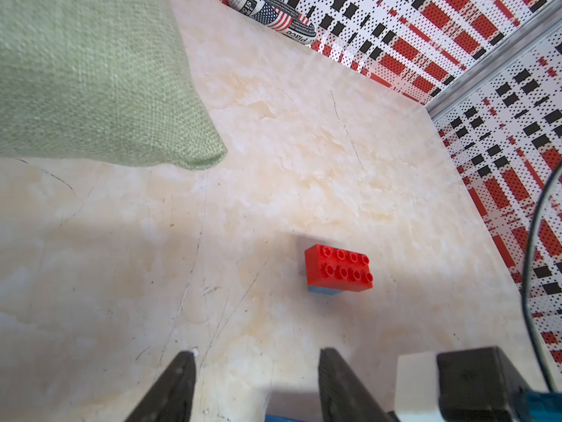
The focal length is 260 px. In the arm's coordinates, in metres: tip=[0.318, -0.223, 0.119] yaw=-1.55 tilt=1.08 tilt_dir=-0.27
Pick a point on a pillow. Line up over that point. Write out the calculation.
Pillow: pixel (55, 74)
Going straight down, the gripper lands at: (182, 371)
Offset right in the picture ≈ -0.092 m
Offset up in the picture ≈ 0.092 m
Picture right, in the arm's axes = (cos(yaw), sin(yaw)) = (cos(-1.55), sin(-1.55)) = (0.021, -1.000)
Picture up, in the arm's axes = (-sin(yaw), cos(yaw)) = (1.000, 0.021)
Move = offset right × picture right + offset up × picture up = -0.092 × (0.021, -1.000) + 0.092 × (1.000, 0.021) = (0.090, 0.094) m
Target = tip + move = (0.318, -0.223) + (0.090, 0.094) = (0.408, -0.129) m
Distance to move = √(0.090² + 0.094²) = 0.130 m
Lined up already (within 0.02 m)? 0.130 ≥ 0.02, so no
